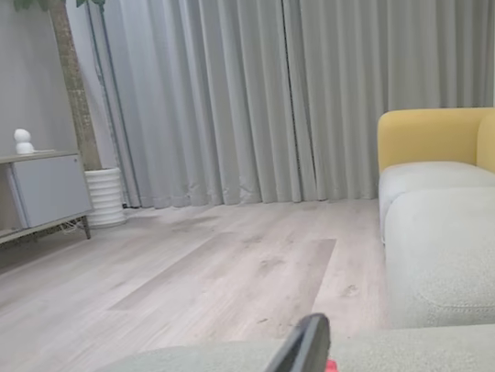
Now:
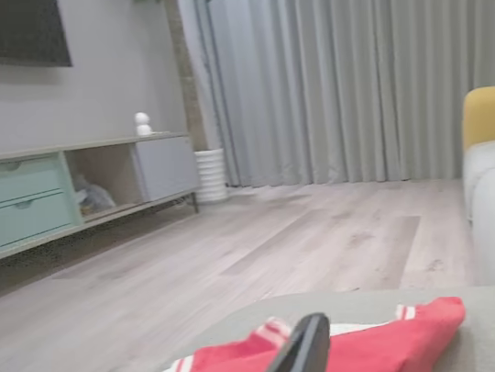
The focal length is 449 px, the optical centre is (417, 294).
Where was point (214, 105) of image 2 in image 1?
[111, 120]
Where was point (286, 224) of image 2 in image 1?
[190, 249]
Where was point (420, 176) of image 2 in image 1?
[337, 197]
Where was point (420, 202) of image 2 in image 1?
[336, 224]
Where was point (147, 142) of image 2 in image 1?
[26, 162]
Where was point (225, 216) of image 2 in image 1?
[122, 241]
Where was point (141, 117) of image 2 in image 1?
[21, 133]
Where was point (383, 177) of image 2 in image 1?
[299, 198]
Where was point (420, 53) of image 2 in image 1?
[333, 74]
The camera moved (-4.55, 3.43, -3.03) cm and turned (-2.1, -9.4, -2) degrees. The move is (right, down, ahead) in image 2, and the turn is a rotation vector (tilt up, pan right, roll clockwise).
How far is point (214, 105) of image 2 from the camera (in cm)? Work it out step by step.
Match in image 1: (111, 120)
Lens distortion: too large to triangulate
Depth: about 359.1 cm
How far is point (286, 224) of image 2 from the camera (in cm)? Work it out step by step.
Match in image 1: (190, 249)
Lens distortion: small
Corrected for the turn = (190, 249) rotated by (2.1, 9.4, 2) degrees = (277, 230)
Disparity in x = 277 - 286 = -9 px, too small to triangulate
Depth: about 243.4 cm
